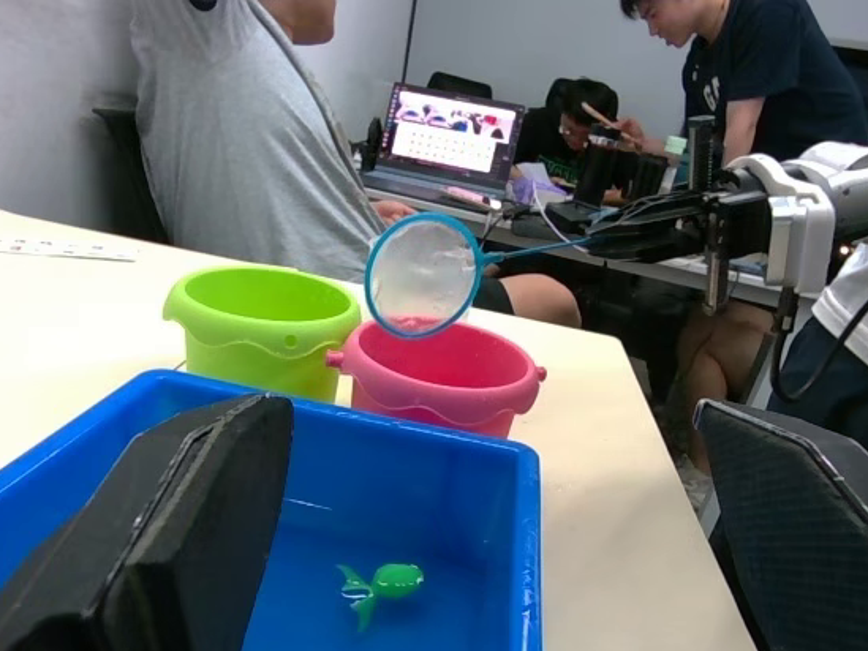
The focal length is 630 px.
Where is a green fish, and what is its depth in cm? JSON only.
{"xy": [394, 580], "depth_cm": 28.3}
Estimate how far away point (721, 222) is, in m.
0.366
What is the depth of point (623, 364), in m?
0.677
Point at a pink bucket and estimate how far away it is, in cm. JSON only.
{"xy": [478, 370], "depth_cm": 39.8}
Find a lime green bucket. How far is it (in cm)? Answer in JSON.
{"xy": [260, 324], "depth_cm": 35.2}
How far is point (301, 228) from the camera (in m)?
0.972
